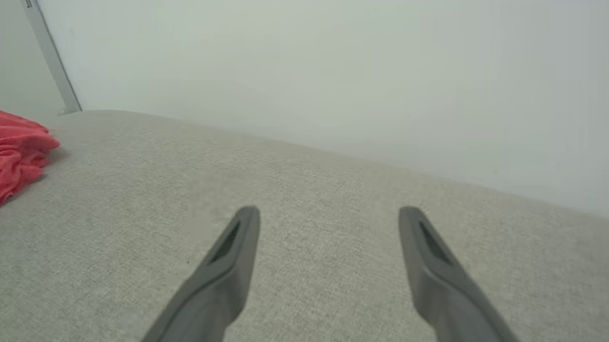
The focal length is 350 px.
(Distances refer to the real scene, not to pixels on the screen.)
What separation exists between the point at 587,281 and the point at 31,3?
1087mm

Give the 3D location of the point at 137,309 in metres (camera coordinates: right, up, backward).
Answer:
(-0.099, -0.082, -0.204)

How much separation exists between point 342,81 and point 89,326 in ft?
1.381

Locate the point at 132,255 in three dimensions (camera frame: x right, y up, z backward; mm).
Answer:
(-120, -59, -246)

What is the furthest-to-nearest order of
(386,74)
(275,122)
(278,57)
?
(275,122)
(278,57)
(386,74)

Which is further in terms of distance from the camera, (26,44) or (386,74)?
(26,44)

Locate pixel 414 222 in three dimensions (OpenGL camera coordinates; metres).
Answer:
(0.030, -0.014, -0.093)

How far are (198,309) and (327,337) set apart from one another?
12.9cm

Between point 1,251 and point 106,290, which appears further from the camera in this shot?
point 1,251

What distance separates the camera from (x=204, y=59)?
62.9 cm

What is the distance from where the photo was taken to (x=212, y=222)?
0.895 ft

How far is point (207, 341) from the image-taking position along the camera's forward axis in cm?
6.8

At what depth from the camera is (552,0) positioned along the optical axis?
1.139 feet

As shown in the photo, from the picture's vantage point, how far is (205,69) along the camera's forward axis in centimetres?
63.9

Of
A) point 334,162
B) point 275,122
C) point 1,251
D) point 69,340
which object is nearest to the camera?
point 69,340

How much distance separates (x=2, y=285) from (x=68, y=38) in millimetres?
767

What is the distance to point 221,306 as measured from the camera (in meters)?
0.076

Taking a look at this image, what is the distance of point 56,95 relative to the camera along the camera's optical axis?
897mm

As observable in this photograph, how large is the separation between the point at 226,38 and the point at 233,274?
56.9cm

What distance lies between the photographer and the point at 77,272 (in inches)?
9.21

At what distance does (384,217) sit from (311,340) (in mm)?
121

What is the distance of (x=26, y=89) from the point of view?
2.766 ft

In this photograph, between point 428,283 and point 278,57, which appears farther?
point 278,57
